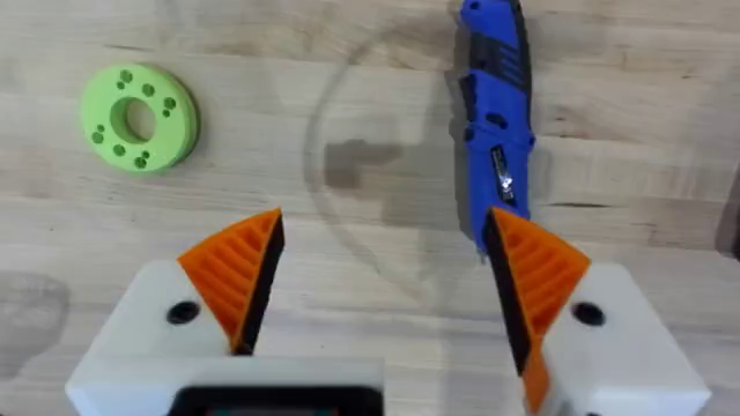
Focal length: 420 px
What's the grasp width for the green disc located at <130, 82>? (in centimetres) Probably around 9.0 centimetres.
